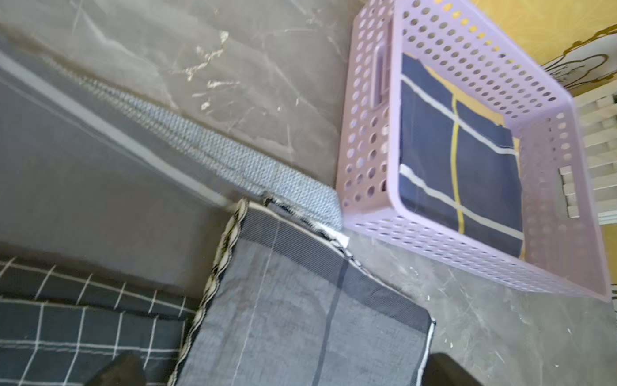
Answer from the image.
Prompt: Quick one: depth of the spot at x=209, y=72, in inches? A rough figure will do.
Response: 9 in.

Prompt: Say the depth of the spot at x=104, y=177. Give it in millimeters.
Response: 176 mm.

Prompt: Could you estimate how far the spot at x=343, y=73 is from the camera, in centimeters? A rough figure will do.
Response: 33 cm.

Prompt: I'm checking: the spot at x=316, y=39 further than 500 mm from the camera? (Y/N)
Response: N.

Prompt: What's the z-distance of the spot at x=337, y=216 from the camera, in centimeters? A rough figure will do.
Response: 25 cm.

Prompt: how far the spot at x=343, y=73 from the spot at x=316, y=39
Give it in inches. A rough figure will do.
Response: 2 in.

